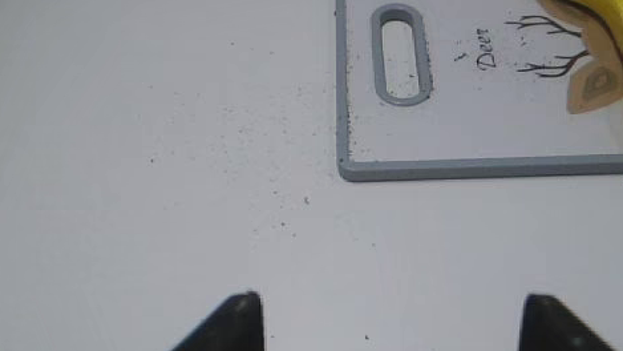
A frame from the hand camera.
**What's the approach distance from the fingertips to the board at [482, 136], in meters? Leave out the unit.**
0.315

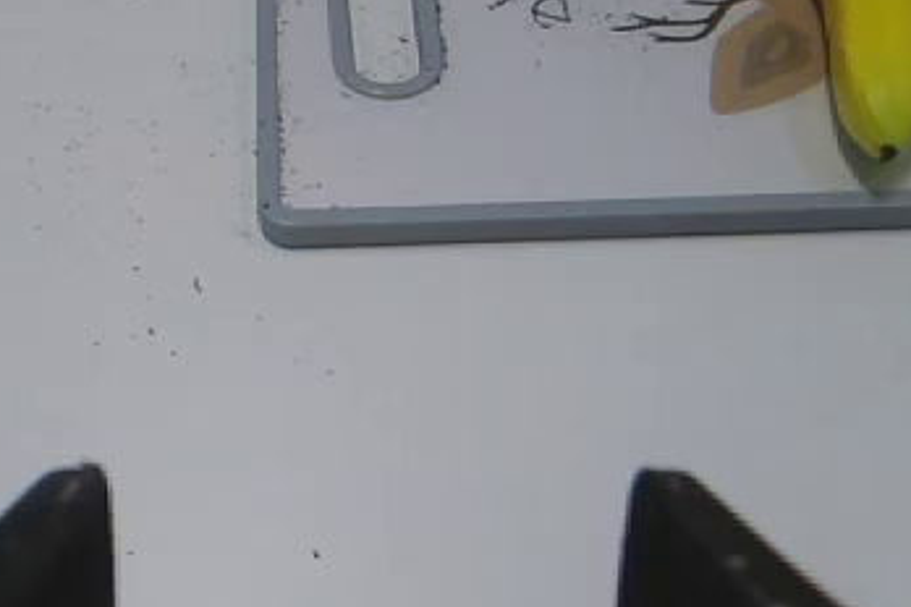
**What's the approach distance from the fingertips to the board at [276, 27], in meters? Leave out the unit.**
0.373

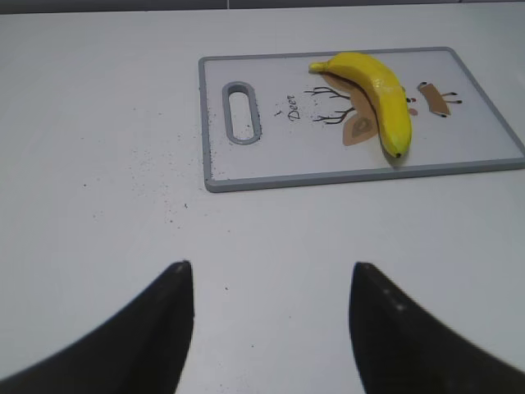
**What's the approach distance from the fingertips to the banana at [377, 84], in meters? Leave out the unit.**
0.385

